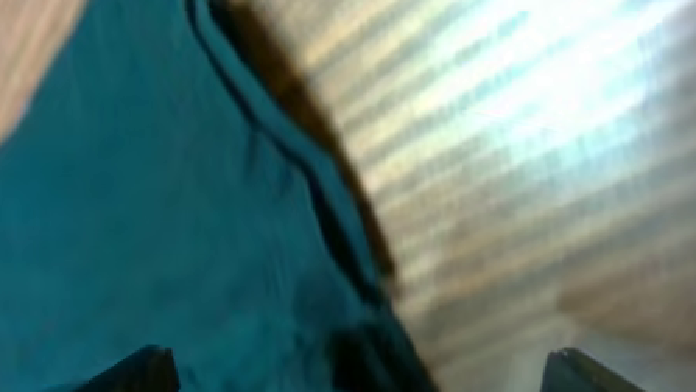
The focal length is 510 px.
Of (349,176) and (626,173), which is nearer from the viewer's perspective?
(626,173)

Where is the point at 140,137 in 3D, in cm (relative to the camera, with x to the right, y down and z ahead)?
(-6.7, -1.9, 16.5)

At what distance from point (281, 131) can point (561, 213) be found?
7.2 centimetres

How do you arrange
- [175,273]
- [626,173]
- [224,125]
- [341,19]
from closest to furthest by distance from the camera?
[626,173] → [341,19] → [224,125] → [175,273]

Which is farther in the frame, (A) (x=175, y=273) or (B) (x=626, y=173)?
(A) (x=175, y=273)

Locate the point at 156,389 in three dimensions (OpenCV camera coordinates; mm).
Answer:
(-33, 33, 87)

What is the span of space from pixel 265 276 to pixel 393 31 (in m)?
0.08

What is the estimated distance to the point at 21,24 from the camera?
0.19 metres

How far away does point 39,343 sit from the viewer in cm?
22.7

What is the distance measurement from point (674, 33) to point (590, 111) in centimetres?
1.9

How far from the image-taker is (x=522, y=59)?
10.2 centimetres

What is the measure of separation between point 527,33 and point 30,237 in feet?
0.69

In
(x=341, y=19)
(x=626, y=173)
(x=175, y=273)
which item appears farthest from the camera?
(x=175, y=273)

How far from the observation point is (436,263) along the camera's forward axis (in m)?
0.12

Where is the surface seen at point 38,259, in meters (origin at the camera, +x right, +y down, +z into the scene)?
(-0.130, 0.026, 0.213)

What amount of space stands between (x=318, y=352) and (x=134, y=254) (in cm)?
7.8

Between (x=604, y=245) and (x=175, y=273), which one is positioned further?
(x=175, y=273)

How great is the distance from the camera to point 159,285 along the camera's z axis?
176mm

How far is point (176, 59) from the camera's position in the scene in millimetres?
150

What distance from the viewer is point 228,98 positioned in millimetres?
142

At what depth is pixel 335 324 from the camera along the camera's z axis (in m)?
0.14

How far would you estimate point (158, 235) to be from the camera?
17.1cm
